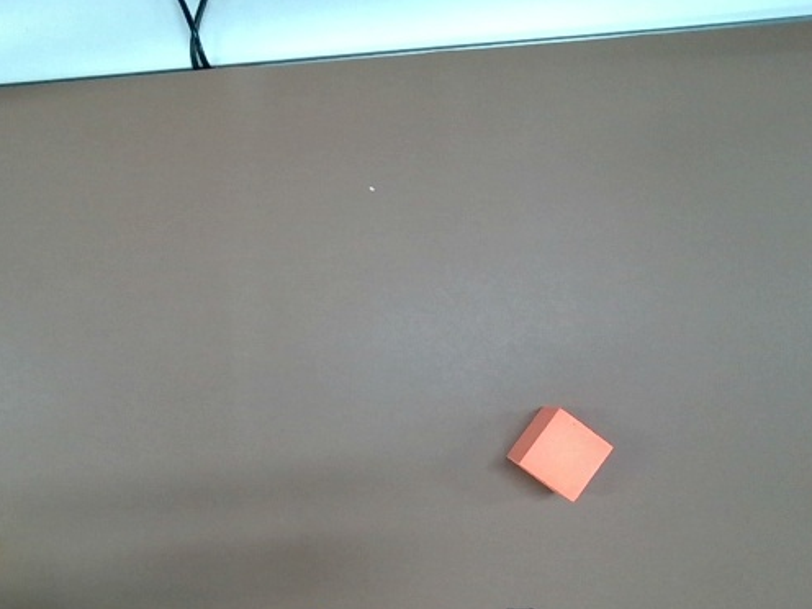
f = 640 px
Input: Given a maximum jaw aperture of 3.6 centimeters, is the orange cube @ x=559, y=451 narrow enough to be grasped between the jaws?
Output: No.
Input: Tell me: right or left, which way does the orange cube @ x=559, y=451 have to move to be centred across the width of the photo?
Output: Left.
